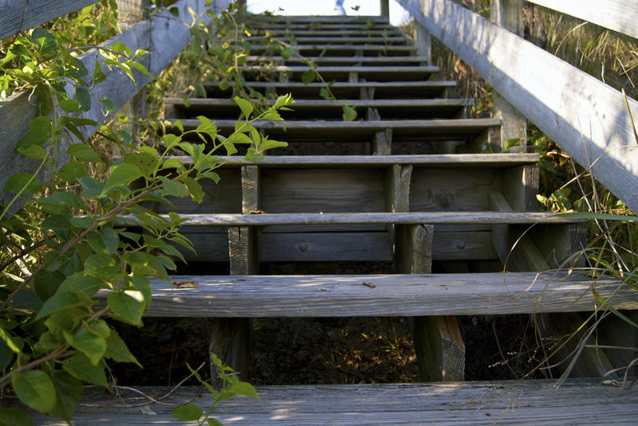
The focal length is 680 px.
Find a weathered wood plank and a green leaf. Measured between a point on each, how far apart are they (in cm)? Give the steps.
Weathered wood plank: at (377, 220), depth ≈ 168.4 cm
Green leaf: at (65, 395), depth ≈ 102.7 cm
Offset across the image ≈ 58.3 cm
Depth offset = 168.4 − 102.7 = 65.7 cm
Distance = √(offset across the image² + depth offset²) = √(58.3² + 65.7²) = 87.8 cm
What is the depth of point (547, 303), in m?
1.428
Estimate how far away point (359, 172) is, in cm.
203.8
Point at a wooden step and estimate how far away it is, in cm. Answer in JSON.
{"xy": [379, 296], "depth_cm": 141.2}
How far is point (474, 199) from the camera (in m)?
2.038
